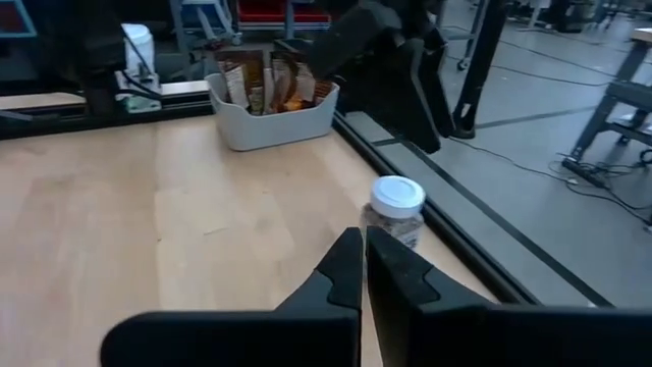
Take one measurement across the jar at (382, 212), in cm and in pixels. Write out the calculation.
Real span ≈ 5.0 cm
Edges: (362, 212), (420, 212)
Span in pixels = 420 − 362 = 58 px
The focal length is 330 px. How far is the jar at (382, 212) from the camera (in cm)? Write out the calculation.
Depth = focal length × real span / span in pixels = 330 × 5.0 / 58 = 28.4 cm
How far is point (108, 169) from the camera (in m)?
0.457
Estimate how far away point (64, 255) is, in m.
0.334
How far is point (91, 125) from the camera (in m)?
0.537
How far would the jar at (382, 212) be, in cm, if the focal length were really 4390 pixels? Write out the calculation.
Depth = focal length × real span / span in pixels = 4390 × 5.0 / 58 = 378.4 cm
